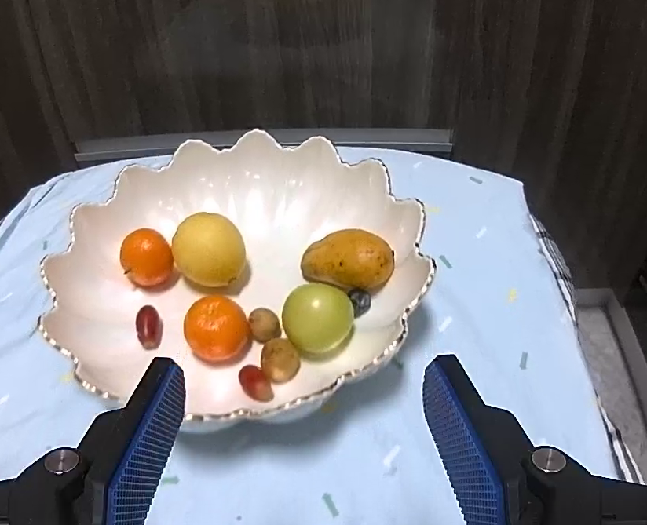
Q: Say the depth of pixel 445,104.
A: 63 cm
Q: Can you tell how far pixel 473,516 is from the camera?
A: 8 cm
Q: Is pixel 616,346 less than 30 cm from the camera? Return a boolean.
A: False
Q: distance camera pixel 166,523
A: 25 cm
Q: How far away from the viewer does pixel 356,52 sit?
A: 58 cm
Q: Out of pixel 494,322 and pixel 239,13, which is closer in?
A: Pixel 494,322
